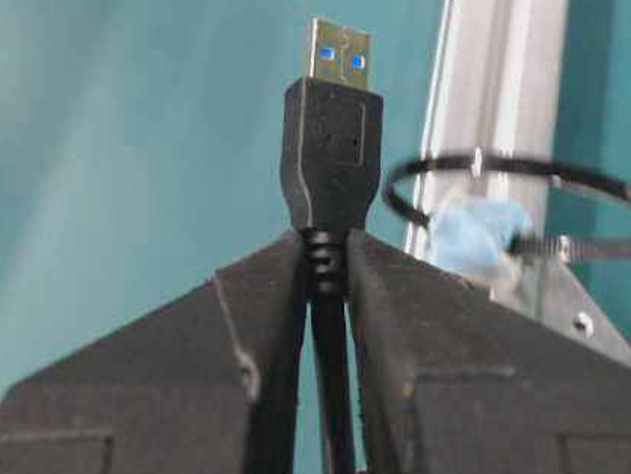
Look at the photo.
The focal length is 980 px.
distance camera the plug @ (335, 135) Roughly 0.165 meters.
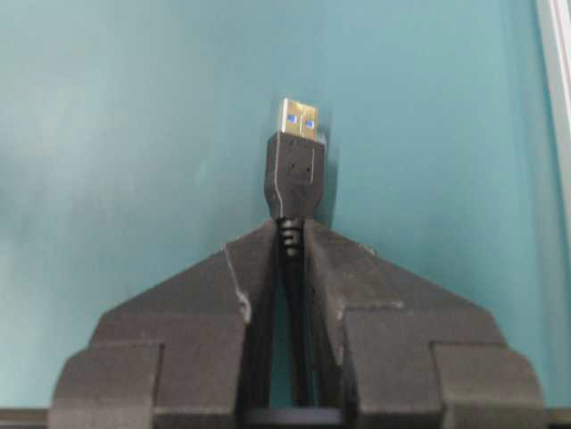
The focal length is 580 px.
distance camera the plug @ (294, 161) Roughly 0.164 meters.
